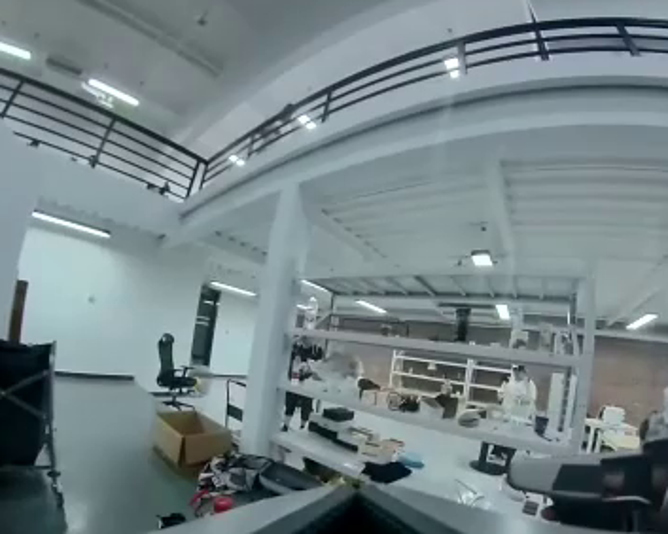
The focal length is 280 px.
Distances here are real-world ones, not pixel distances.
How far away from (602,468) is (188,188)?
16.780 feet

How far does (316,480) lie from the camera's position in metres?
1.606

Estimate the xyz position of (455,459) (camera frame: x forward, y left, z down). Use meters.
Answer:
(3.077, -1.661, 2.540)

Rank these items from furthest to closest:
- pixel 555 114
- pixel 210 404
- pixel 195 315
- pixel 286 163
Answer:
pixel 195 315
pixel 210 404
pixel 286 163
pixel 555 114

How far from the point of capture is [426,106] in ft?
5.905

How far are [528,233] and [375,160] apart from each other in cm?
198.2

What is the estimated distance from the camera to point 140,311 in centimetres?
460.5

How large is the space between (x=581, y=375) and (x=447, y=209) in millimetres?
2152

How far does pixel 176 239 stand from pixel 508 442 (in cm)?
490.2

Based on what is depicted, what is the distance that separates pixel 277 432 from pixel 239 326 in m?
5.261

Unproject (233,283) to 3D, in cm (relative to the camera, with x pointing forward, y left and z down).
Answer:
(662.1, 235.0, 31.9)

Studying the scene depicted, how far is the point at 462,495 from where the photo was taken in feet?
3.742

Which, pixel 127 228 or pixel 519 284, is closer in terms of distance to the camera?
pixel 519 284

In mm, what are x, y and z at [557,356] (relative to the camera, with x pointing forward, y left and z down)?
(1042, -1020, 357)

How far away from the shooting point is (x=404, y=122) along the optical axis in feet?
6.378

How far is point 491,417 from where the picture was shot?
4.318 feet

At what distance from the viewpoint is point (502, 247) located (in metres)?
3.198

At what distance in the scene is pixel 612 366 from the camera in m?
3.909

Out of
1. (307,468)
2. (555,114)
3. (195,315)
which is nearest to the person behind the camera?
(555,114)

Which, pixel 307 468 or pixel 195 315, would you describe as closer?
pixel 307 468

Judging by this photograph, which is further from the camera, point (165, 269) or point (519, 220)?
point (165, 269)

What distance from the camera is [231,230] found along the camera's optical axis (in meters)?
4.462

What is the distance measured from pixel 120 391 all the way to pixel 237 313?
3.572 m
